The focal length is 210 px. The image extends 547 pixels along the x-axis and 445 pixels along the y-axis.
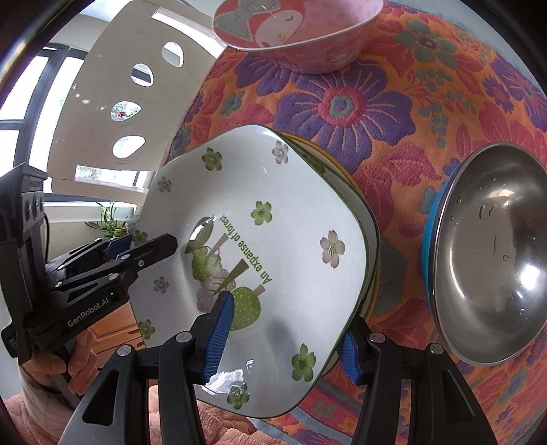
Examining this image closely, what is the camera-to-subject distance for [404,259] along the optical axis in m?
0.115

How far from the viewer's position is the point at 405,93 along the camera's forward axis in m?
0.099

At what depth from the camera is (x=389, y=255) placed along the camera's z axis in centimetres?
11.9

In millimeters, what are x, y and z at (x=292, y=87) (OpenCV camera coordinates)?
(14, -123, 135)

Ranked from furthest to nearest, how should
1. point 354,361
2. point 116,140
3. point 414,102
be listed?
point 116,140
point 414,102
point 354,361

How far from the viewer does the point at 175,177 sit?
0.135 meters

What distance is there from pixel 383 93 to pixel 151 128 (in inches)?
12.94

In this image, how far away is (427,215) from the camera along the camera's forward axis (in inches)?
4.20

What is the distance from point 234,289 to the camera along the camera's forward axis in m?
0.139

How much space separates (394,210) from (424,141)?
0.175 ft

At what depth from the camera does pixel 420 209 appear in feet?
0.355

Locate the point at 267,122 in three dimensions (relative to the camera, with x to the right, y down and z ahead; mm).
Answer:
(-6, -94, 147)

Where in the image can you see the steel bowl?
(492, 260)

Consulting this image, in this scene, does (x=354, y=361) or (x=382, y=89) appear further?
(x=382, y=89)

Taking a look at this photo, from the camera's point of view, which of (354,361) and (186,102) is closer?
(354,361)

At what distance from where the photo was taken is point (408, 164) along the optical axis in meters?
0.108

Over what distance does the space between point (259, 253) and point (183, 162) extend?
0.083 m

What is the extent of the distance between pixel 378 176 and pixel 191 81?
334mm
